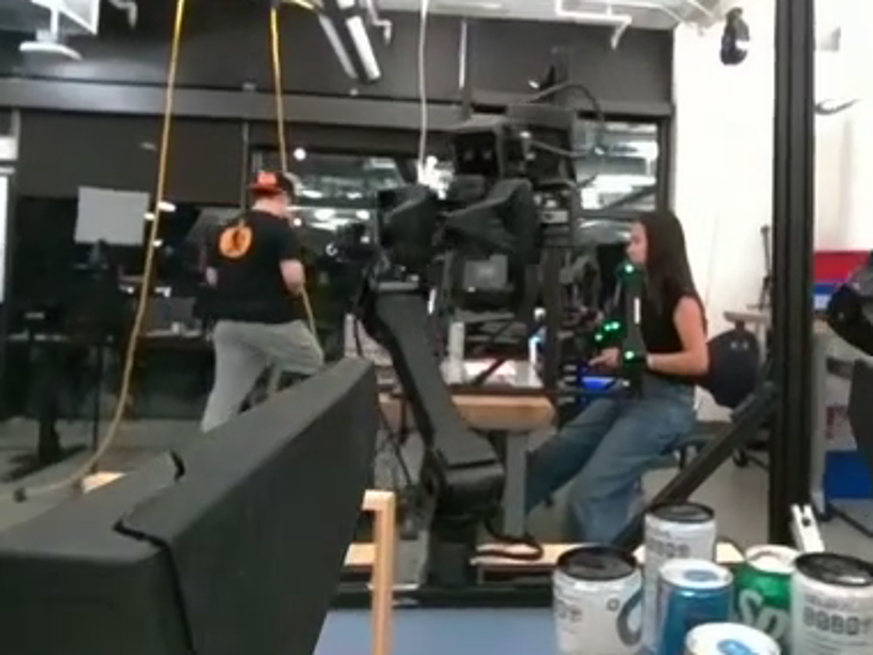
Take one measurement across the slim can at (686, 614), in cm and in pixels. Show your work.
Actual span: about 4.5 cm
Opposite edges: (661, 612), (730, 618)
Span in pixels = sqrt((730 - 661)^2 + (618 - 612)^2) = 69 px
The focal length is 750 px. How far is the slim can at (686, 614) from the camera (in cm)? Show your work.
Distance = focal length * actual span / span in pixels = 750 * 4.5 / 69 = 48.9 cm
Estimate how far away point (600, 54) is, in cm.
376.3
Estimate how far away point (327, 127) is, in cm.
336.3
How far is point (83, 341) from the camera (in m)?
3.156
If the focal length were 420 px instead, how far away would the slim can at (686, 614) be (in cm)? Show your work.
Distance = focal length * actual span / span in pixels = 420 * 4.5 / 69 = 27.4 cm
